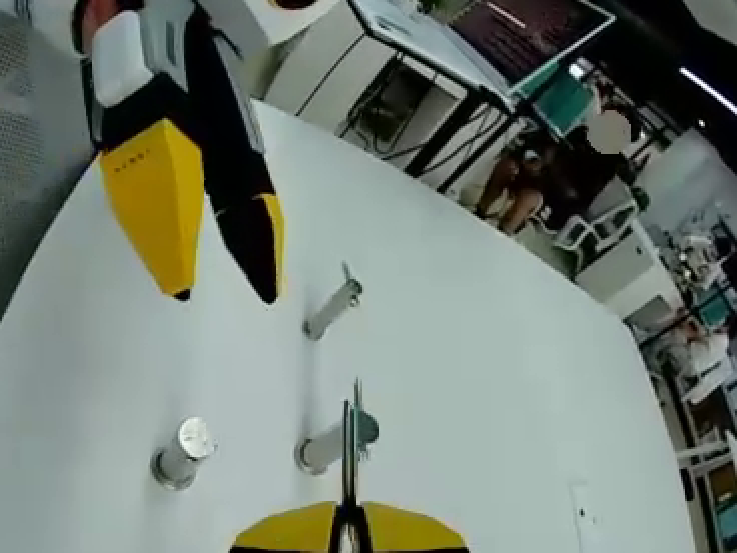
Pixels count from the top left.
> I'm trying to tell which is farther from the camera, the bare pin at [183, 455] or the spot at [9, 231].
the spot at [9, 231]
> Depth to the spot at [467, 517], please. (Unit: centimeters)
about 30.6 centimeters
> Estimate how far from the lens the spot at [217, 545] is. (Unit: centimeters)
about 19.1 centimeters
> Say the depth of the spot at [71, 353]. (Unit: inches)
about 8.1 inches
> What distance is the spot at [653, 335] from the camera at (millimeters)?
about 3117 millimeters
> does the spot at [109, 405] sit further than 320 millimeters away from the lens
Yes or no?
no
